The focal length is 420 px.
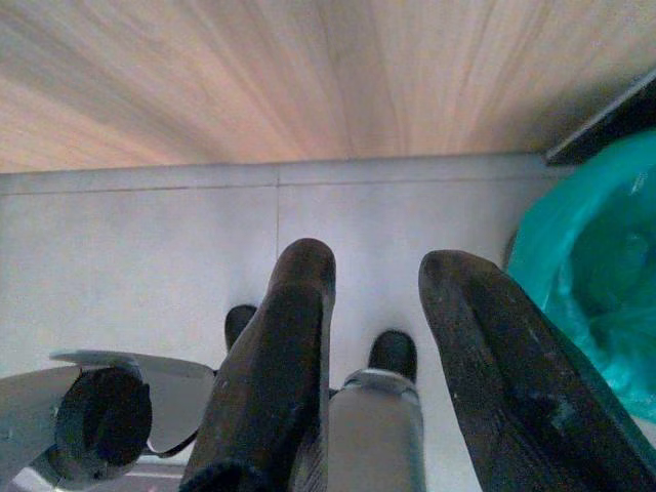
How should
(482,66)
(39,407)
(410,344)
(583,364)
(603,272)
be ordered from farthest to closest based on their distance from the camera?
(410,344), (603,272), (482,66), (39,407), (583,364)

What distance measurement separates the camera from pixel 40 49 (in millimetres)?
339

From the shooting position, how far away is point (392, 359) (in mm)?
606

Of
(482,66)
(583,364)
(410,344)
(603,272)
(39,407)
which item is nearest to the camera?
(583,364)

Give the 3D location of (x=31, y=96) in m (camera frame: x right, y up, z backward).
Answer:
(-0.311, 0.149, -0.423)

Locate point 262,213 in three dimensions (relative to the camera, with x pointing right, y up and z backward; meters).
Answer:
(-0.114, 0.045, -0.707)

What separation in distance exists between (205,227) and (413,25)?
20.41 inches

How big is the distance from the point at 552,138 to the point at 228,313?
1.869 ft

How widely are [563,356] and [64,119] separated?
571 millimetres

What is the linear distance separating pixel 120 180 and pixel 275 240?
32.0cm

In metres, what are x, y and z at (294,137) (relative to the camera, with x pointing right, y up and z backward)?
(-0.046, 0.137, -0.550)

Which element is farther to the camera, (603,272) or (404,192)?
(404,192)

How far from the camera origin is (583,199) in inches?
14.49

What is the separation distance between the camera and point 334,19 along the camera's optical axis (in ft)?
1.005

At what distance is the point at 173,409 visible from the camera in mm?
380

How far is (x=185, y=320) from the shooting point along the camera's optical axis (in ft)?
2.341

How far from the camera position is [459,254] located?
0.297 feet

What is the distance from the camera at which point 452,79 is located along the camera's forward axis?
0.394 m

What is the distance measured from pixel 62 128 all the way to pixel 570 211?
0.589 meters

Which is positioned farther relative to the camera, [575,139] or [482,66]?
[575,139]

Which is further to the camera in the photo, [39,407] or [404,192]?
[404,192]

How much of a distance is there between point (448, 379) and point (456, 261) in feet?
0.082

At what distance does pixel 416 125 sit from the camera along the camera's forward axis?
510 mm
